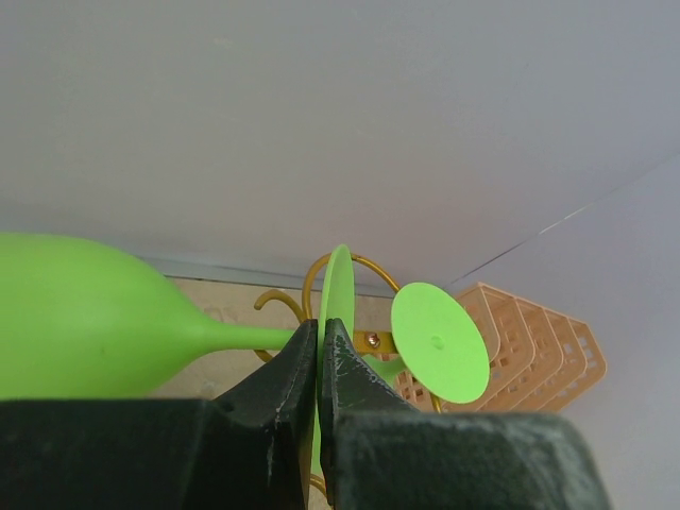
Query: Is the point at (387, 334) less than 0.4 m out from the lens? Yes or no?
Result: Yes
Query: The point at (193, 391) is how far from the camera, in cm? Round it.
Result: 48 cm
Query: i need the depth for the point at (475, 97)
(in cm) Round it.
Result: 44 cm
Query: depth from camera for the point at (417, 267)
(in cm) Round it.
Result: 81 cm
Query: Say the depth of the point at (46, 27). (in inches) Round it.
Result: 11 in
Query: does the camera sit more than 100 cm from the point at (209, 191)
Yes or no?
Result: No
